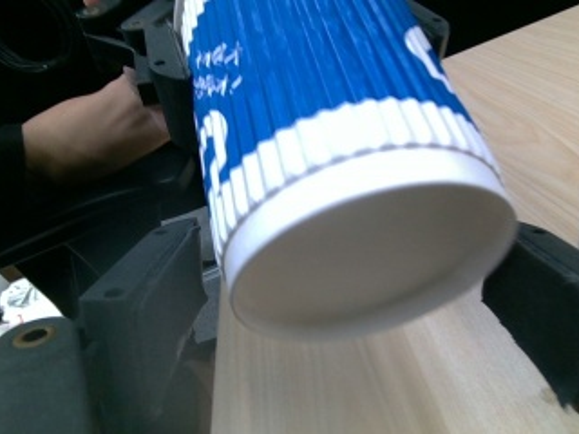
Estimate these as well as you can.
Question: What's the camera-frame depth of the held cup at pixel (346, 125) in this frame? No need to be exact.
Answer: Estimated at 7 centimetres.

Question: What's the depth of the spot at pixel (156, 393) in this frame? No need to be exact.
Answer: Estimated at 7 centimetres.

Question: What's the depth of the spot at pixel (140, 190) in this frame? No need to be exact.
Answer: Estimated at 38 centimetres.

